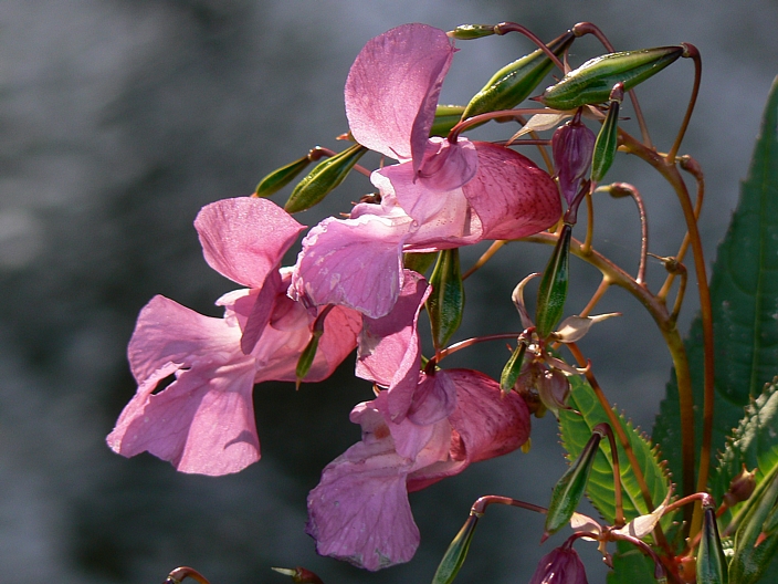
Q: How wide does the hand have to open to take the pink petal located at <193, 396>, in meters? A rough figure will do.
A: 0.02 m
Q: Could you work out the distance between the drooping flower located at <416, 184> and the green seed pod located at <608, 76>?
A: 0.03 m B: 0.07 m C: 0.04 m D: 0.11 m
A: A
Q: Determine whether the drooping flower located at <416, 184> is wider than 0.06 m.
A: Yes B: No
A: B
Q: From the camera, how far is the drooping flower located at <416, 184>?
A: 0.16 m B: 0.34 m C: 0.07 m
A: A
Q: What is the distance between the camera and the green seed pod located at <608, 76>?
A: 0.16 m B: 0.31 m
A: A
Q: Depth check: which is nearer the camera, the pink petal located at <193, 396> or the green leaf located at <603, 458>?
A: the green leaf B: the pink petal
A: B
